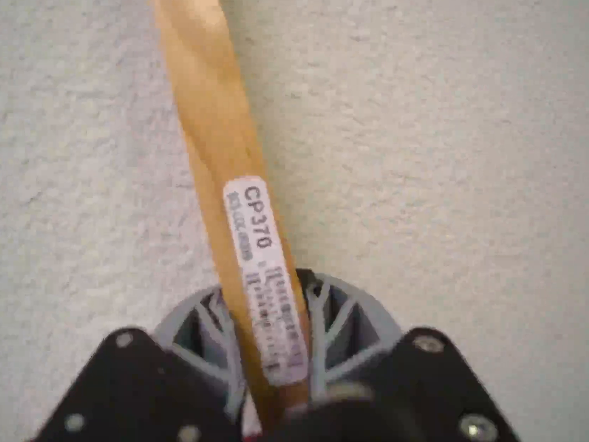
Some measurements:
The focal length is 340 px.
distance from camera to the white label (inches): 3.1
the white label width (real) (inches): 0.4
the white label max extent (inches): 2.1
